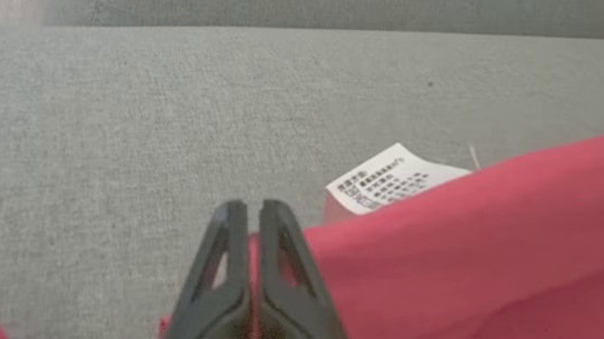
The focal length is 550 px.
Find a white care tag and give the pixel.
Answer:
(390, 178)

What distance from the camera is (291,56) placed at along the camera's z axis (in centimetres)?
28.6

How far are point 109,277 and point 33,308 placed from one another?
2.3 centimetres

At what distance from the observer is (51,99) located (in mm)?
221

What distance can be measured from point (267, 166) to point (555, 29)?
0.439 m

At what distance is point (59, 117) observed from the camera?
21.3cm

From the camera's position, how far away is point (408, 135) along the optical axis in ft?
0.794

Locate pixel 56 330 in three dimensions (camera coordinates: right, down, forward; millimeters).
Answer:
(-69, 46, 147)

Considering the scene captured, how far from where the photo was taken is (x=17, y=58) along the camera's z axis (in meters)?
0.241

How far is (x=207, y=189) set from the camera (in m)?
0.197

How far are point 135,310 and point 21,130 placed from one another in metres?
0.095

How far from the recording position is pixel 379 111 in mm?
254

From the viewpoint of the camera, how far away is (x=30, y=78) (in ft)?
0.754

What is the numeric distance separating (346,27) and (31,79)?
29.2 centimetres

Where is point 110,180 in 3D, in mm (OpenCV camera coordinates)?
(-69, 4, 191)
